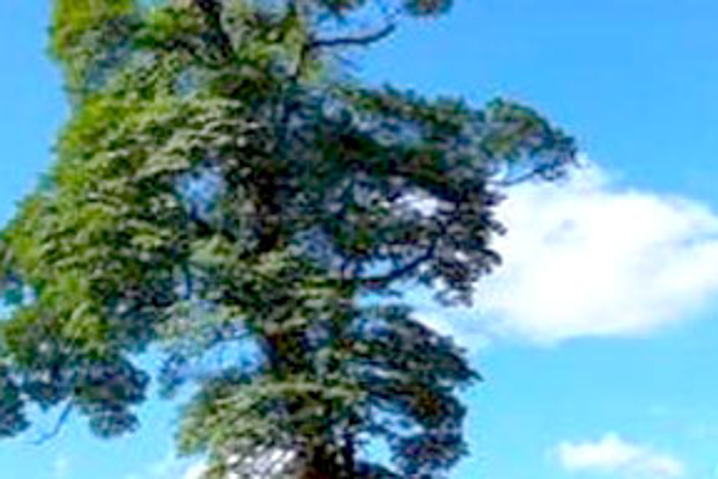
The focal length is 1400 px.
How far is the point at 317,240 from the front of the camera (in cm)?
3261

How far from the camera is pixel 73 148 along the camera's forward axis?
32.2 meters

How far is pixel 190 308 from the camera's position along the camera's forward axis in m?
30.6

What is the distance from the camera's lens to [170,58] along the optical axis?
33.4 meters

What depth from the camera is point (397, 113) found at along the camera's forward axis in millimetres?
34018

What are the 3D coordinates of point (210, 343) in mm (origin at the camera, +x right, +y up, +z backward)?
(-3270, -2276, -30730)

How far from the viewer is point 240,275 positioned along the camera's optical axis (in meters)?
30.2

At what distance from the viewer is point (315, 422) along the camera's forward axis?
29698 mm

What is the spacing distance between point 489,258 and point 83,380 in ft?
33.5

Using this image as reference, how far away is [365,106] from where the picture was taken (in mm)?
33823

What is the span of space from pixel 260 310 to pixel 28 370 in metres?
6.05

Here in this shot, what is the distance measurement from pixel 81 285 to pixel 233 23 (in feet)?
28.9

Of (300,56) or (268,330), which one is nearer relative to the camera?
(268,330)

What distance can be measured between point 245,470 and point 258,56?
963cm

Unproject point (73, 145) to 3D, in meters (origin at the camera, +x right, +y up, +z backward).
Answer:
(-6.54, 2.13, -32.18)

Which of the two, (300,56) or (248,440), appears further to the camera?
(300,56)

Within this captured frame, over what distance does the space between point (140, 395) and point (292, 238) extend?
17.1ft

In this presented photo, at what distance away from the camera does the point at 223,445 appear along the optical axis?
2932 centimetres

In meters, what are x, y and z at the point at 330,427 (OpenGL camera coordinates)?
(-0.63, -4.05, -30.02)

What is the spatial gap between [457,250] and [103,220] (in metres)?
8.73
